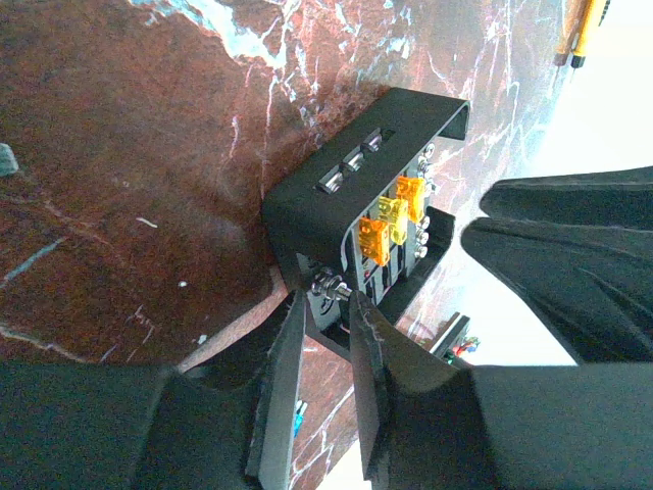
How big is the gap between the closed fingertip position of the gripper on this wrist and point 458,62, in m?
0.151

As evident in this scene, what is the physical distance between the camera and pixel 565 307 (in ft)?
0.405

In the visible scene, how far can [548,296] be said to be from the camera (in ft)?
0.410

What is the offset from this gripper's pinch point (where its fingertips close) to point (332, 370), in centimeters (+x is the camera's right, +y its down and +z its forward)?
(0.9, 5.3, 7.9)

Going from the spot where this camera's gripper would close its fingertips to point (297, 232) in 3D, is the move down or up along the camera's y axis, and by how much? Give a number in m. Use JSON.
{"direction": "up", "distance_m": 0.022}

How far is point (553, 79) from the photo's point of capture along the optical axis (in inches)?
17.03

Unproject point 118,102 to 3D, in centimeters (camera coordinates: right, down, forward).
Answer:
(-4.2, -2.9, 8.0)

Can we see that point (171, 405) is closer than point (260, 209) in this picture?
Yes

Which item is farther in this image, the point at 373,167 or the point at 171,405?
the point at 373,167

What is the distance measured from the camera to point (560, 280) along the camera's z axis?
117 mm

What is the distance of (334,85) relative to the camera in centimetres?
13.4

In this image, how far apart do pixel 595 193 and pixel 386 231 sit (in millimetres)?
62

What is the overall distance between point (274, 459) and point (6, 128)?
3.26 inches

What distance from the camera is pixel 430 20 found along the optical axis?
0.170 m

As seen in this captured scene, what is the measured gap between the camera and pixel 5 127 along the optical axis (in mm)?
67

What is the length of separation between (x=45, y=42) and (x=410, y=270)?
16.2cm

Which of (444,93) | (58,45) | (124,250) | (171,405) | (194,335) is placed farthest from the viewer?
(444,93)

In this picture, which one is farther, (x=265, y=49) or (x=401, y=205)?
(x=401, y=205)

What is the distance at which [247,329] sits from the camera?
5.75 inches

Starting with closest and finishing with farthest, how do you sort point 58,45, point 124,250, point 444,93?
point 58,45, point 124,250, point 444,93

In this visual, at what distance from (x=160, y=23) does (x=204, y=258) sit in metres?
0.060

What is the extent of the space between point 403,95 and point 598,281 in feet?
0.315

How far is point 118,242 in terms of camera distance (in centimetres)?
9.2

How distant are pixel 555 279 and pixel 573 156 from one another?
53.6cm

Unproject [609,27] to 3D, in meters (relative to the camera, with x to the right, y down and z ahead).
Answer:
(0.333, -0.259, 0.468)

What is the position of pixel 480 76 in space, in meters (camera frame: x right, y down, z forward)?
(0.094, -0.105, 0.245)

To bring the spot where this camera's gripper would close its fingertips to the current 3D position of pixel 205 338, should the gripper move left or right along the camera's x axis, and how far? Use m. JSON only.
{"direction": "left", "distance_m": 0.033}
